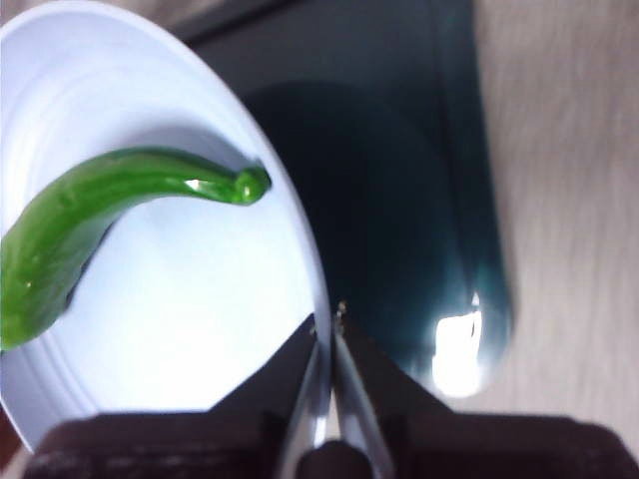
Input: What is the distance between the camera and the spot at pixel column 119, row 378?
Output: About 19.8 cm
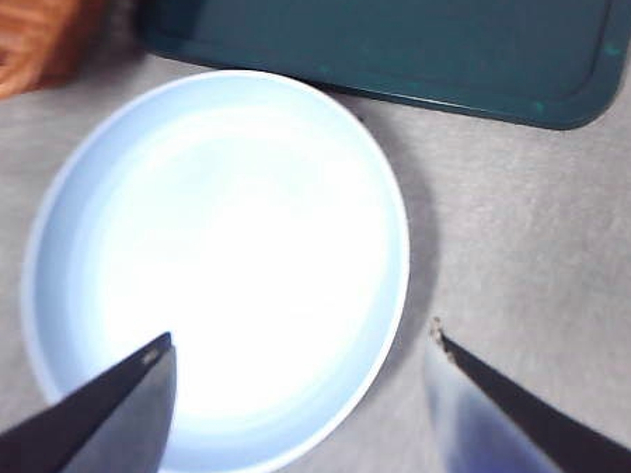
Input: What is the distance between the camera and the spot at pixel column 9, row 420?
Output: About 34.1 cm
